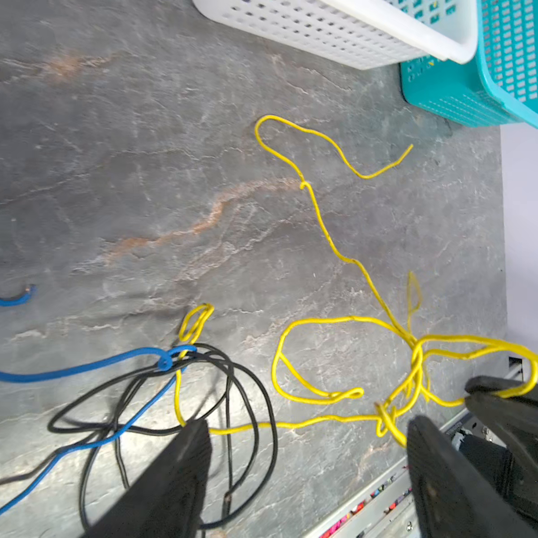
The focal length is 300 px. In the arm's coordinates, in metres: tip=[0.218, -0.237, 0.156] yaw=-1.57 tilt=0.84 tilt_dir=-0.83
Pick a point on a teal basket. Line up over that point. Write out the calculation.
Teal basket: pixel (496, 90)
Where the gripper would land: (166, 359)
Offset right in the picture ≈ 0.275 m
Offset up in the picture ≈ 0.225 m
Picture right, in the arm's axes = (cos(yaw), sin(yaw)) = (cos(-1.57), sin(-1.57)) = (0.001, -1.000)
Picture up, in the arm's axes = (-sin(yaw), cos(yaw)) = (1.000, 0.001)
Move = offset right × picture right + offset up × picture up = 0.275 × (0.001, -1.000) + 0.225 × (1.000, 0.001) = (0.225, -0.275) m
New position = tip + move = (0.218, -0.237) + (0.225, -0.275) = (0.443, -0.512) m
Distance to move = √(0.225² + (-0.275)²) = 0.355 m
Lined up before moving (within 0.02 m)? 0.355 ≥ 0.02, so no
